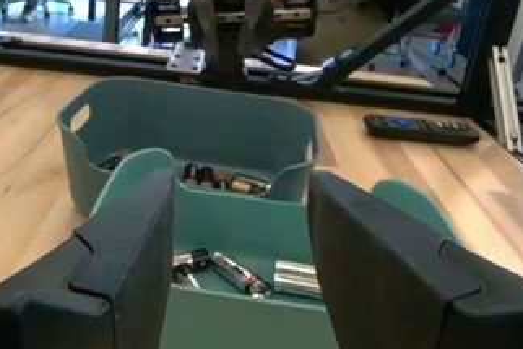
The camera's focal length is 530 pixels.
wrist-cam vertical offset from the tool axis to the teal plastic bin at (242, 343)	0.14 m down
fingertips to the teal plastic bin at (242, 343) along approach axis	0.11 m
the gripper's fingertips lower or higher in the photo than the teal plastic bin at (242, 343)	higher
